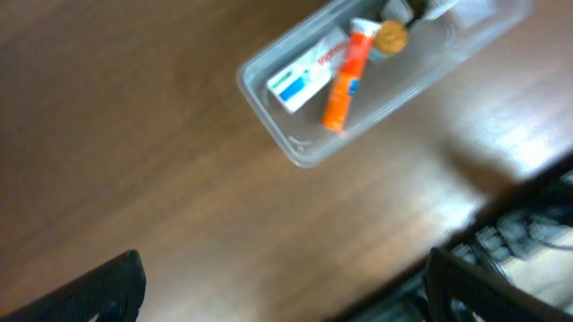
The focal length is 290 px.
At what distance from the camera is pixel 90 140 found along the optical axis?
40.4 centimetres

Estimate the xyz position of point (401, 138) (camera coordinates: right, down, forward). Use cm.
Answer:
(16.8, -3.5, 42.6)

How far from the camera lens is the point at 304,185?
42.2 cm

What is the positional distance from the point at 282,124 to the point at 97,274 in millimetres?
353

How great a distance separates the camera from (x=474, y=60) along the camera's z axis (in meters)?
0.42

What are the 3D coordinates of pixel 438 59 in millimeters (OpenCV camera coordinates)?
(221, -150, 422)

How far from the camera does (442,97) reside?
425 millimetres

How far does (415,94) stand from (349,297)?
0.32m

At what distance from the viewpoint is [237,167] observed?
0.42 meters

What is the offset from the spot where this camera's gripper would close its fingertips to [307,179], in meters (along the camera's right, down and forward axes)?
(0.031, -0.008, 0.327)

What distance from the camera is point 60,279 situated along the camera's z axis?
410 millimetres

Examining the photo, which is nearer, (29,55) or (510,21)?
(29,55)

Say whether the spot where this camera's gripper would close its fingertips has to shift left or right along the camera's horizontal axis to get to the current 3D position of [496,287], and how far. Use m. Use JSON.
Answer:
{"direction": "right", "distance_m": 0.049}

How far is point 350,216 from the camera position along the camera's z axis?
42.8 cm

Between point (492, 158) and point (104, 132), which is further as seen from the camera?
point (492, 158)

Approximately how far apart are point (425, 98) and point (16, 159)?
0.59m

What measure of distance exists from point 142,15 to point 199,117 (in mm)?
161

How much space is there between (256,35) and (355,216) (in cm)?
29.6

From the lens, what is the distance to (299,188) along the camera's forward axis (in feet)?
1.38

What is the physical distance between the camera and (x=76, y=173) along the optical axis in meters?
0.41

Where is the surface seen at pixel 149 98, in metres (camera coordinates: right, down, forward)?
(-0.193, -0.088, 0.406)

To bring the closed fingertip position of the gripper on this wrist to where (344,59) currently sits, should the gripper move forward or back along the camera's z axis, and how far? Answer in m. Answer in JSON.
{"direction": "forward", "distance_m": 0.270}

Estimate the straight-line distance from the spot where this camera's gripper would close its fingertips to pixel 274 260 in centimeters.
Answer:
35.0

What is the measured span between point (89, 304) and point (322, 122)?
346mm
